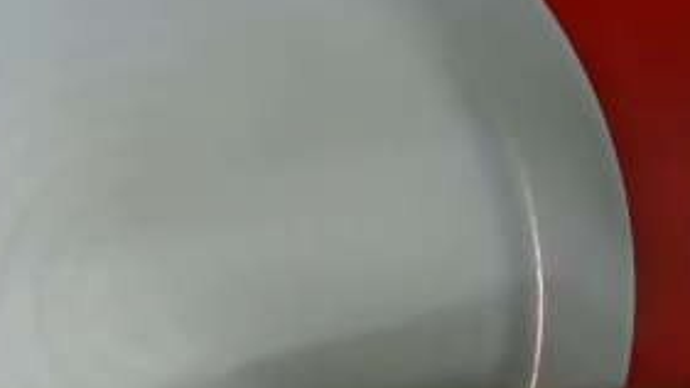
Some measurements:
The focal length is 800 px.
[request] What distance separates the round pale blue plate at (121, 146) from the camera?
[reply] 0.158 m
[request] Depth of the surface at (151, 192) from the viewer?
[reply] 0.158 m
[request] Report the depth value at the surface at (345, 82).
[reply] 0.164 m
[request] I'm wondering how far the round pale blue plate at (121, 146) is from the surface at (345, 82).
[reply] 0.046 m
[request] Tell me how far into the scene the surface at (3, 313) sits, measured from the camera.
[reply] 0.153 m
